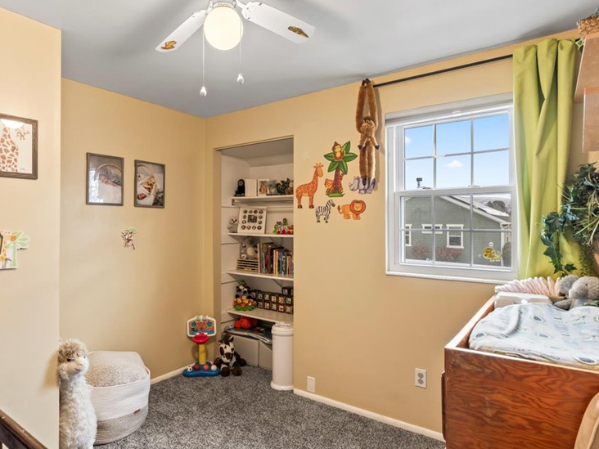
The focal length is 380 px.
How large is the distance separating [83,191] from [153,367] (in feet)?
5.19

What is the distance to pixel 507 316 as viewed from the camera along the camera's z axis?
1.47 meters

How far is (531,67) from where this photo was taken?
86.3 inches

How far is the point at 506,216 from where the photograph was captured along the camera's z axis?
98.1 inches

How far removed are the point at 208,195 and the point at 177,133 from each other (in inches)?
25.6

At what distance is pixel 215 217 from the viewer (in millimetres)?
3666

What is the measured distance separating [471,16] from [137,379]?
2814 millimetres

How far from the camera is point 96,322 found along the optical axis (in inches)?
107

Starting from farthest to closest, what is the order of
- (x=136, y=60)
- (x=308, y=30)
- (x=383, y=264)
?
(x=383, y=264) > (x=136, y=60) > (x=308, y=30)

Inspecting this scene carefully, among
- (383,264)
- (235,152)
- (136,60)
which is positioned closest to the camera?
(136,60)

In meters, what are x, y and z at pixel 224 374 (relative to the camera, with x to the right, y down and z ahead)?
(-0.68, 1.35, 3.35)

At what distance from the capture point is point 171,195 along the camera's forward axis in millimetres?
3327

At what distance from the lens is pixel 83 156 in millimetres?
2667

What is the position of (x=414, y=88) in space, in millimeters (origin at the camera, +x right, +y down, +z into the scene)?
(747, -901, 2623)

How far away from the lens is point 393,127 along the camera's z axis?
2754 millimetres

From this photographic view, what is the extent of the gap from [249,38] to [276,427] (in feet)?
7.98

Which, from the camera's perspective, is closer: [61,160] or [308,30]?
[308,30]

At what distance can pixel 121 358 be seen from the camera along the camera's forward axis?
2496mm

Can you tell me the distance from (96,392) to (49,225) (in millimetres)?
1095

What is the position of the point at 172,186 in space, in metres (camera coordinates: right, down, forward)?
(-1.16, -0.35, 3.33)

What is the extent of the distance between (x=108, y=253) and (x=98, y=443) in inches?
51.3

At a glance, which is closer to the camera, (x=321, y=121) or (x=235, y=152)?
(x=321, y=121)

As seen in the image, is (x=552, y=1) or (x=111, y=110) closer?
(x=552, y=1)
